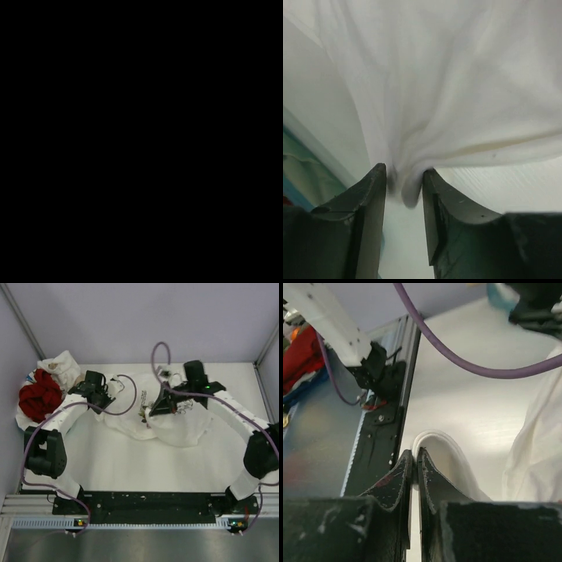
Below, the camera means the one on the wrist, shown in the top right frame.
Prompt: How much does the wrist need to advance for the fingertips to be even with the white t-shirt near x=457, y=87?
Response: 0.090 metres.

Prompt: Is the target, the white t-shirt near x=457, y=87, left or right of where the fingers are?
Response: Right.

